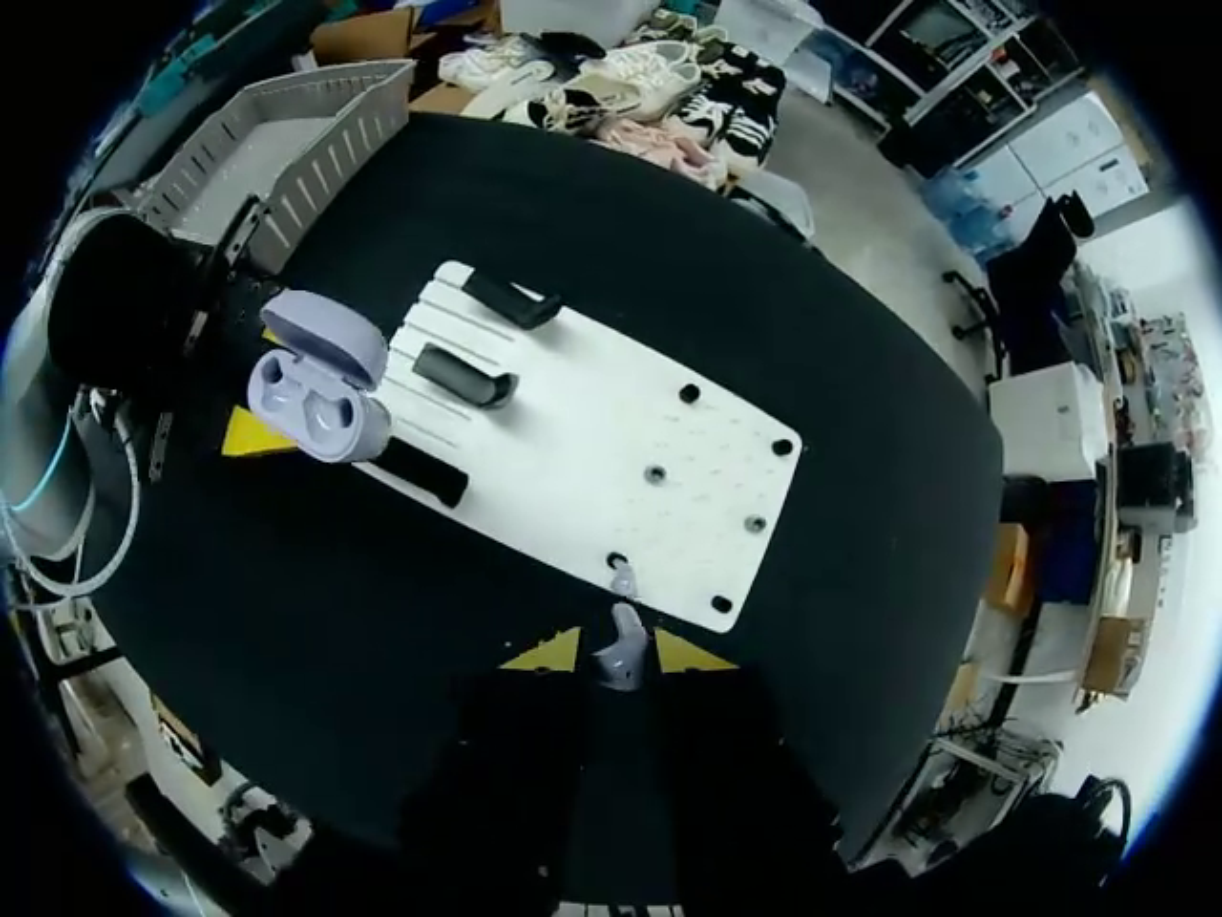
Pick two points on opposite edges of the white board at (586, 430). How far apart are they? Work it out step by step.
Physical size ≈ 15.7 cm
Edge pixels: (528, 555), (629, 341)
Size in the image = √((629 − 528)² + (555 − 341)²) = 237 px
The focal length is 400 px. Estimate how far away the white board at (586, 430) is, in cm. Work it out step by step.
Distance from the camera = focal length × physical size / size in the image = 400 × 15.7 / 237 = 26.5 cm
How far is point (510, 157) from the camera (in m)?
0.266
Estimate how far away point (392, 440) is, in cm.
20.8
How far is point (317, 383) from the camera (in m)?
0.089
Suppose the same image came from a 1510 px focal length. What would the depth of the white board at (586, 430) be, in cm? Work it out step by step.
Distance from the camera = focal length × physical size / size in the image = 1510 × 15.7 / 237 = 100.0 cm
